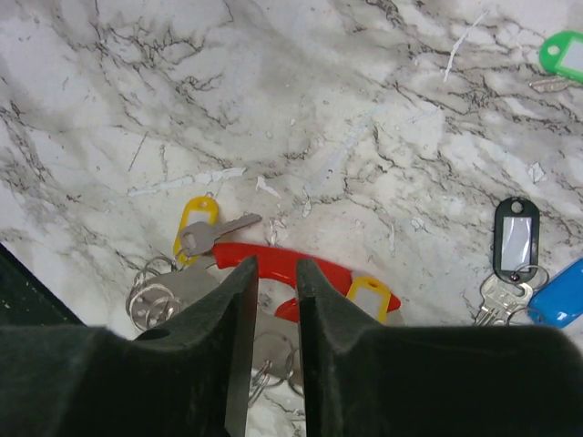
1. How far do the arm's fingertips sit from the yellow-tagged key at column 196, row 228?
105 millimeters, roughly.
2. If the hand keeps moving straight where it points, how far until the fingertips are level with the black-tagged key at column 515, row 238?
34 millimeters.
3. Left or right: where is the black-tagged key at column 515, row 238 relative to the jaws?
Right for the black-tagged key at column 515, row 238.
